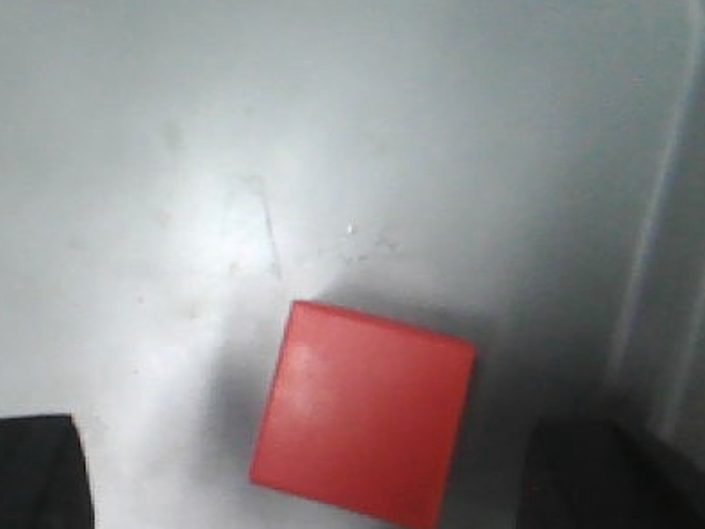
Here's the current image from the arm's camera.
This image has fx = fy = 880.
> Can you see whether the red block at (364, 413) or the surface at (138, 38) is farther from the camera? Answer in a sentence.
The surface at (138, 38) is further.
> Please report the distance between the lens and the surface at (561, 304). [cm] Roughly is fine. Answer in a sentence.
I'd say 19cm.
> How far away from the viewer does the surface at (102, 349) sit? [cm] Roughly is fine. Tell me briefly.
Around 20cm.
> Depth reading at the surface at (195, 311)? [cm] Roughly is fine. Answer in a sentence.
The depth is 20cm.
